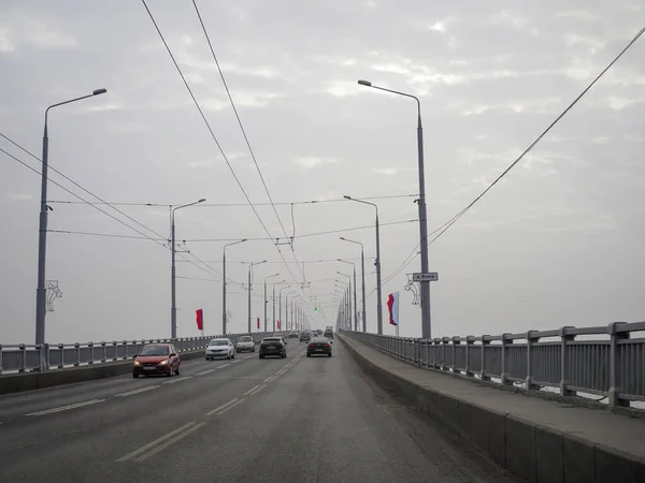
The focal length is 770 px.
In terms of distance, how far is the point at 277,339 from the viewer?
54500mm

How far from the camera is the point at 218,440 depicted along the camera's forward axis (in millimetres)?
11922

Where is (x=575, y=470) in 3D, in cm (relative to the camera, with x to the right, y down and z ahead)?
(216, 196, 659)

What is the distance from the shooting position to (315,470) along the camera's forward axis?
902 cm

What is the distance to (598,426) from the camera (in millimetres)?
8477

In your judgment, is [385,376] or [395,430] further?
[385,376]

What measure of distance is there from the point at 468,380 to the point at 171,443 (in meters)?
10.9

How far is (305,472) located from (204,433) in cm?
448

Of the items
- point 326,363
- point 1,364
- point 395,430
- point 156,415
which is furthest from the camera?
point 326,363

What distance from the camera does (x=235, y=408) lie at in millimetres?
17938

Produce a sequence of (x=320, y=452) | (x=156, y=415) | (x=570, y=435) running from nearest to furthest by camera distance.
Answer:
(x=570, y=435)
(x=320, y=452)
(x=156, y=415)

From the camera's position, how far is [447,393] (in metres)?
14.8

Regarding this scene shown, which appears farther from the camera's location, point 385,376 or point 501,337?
point 385,376

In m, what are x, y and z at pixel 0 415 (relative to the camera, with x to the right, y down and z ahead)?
(-6.89, 3.74, 16.56)

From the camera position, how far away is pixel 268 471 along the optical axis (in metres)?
8.95

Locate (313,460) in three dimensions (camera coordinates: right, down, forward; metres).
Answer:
(-0.12, 2.78, 9.78)

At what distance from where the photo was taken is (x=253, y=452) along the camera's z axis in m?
10.6

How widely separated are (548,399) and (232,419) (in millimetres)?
6108

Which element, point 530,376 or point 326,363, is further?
point 326,363

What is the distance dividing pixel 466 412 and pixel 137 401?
11048mm

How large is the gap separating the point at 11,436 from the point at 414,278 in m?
17.4

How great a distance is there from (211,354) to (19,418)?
39.0m

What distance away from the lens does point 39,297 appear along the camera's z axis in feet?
88.7
